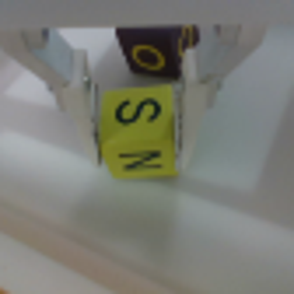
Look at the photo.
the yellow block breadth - 31 millimetres
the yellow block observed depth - 158 millimetres
